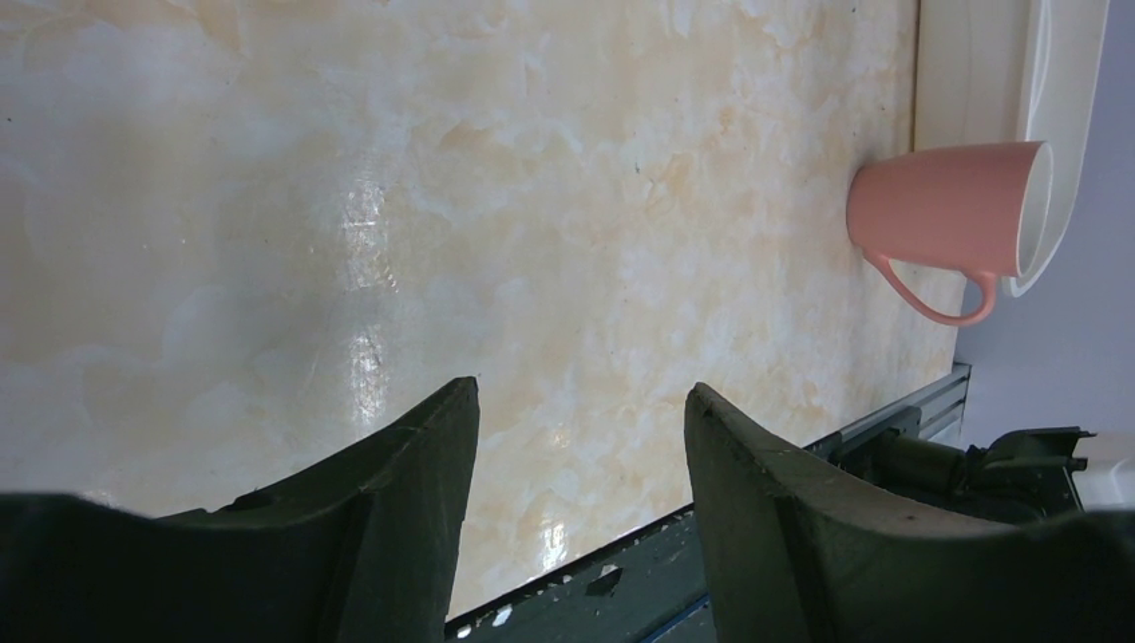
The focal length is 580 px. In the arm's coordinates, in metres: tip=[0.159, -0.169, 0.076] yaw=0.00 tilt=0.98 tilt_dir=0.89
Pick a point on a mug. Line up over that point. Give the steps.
Mug: at (948, 204)
Going straight down, the gripper lands at: (439, 352)
Error right in the picture ≈ 0.312 m
Error up in the picture ≈ 0.057 m
Picture right, in the arm's axes = (cos(yaw), sin(yaw)) = (cos(0.00), sin(0.00)) = (1.000, 0.000)
Picture up, in the arm's axes = (-sin(yaw), cos(yaw)) = (0.000, 1.000)
Move = error right * picture right + error up * picture up = 0.312 * (1.000, 0.000) + 0.057 * (0.000, 1.000) = (0.312, 0.057) m
Target = tip + move = (0.159, -0.169) + (0.312, 0.057) = (0.471, -0.112) m
Length of the move = sqrt(0.312^2 + 0.057^2) = 0.317 m
Lined up already (within 0.02 m)? 0.317 >= 0.02, so no
